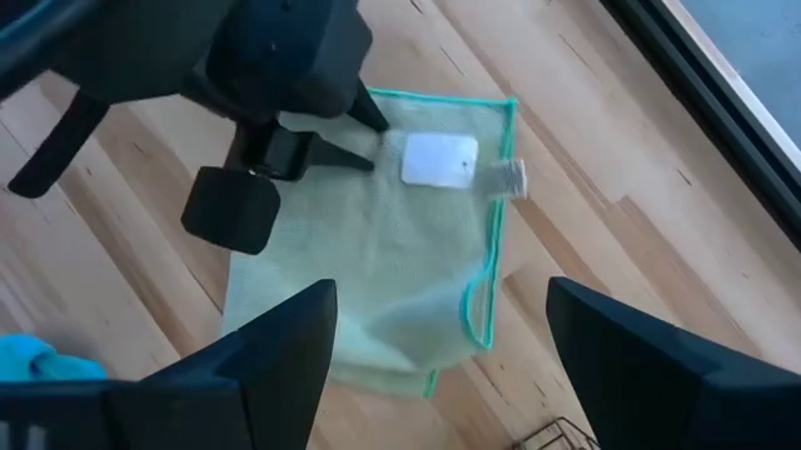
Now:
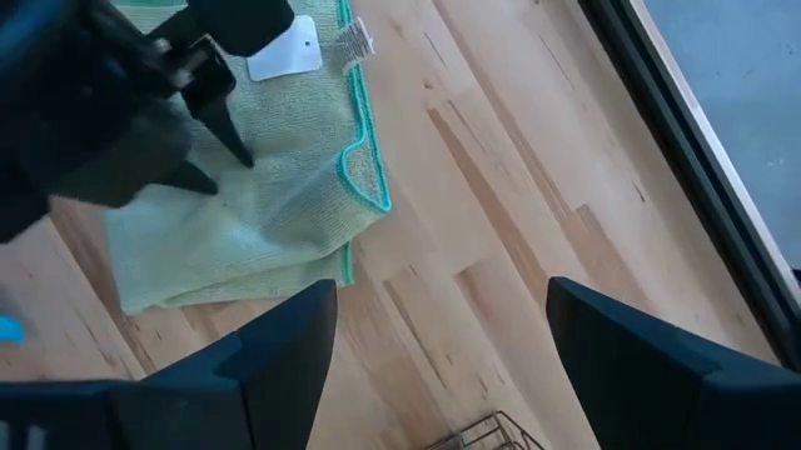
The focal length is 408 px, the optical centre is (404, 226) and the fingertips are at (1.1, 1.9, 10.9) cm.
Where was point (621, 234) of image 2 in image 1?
[669, 222]
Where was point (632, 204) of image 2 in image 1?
[678, 189]
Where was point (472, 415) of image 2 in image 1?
[533, 423]
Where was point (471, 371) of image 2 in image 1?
[527, 379]
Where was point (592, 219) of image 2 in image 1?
[636, 210]
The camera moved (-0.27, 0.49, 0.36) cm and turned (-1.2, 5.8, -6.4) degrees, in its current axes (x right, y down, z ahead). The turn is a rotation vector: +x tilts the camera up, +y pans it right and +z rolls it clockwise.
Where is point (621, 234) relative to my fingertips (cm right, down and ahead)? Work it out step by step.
In image 1: (669, 222)
Lens distortion: small
Corrected for the turn = (669, 222) rotated by (1.2, -5.8, 6.4) degrees = (613, 240)
Shift in x = 613 - 621 = -8 px, too small to triangulate
Depth ≈ 30.4 cm
Right of the camera = (x - centre x) × depth / focal length = (621 - 404) × 30.4 / 408 = 16.2 cm
Down from the camera = (y - centre y) × depth / focal length = (234 - 226) × 30.4 / 408 = 0.6 cm
From the fingertips = (right, down, depth) - fingertips = (16.2, 0.6, 30.4) - (1.1, 1.9, 10.9) = (15.1, -1.3, 19.5) cm
Between the fingers? no
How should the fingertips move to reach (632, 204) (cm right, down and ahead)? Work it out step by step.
In image 1: (678, 189)
Lens distortion: small
Corrected for the turn = (678, 189) rotated by (1.2, -5.8, 6.4) degrees = (625, 210)
Shift in x = 625 - 632 = -7 px, too small to triangulate
Depth ≈ 30.4 cm
Right of the camera = (x - centre x) × depth / focal length = (632 - 404) × 30.4 / 408 = 17.0 cm
Down from the camera = (y - centre y) × depth / focal length = (204 - 226) × 30.4 / 408 = -1.6 cm
From the fingertips = (right, down, depth) - fingertips = (17.0, -1.6, 30.4) - (1.1, 1.9, 10.9) = (15.9, -3.5, 19.5) cm
Between the fingers? no
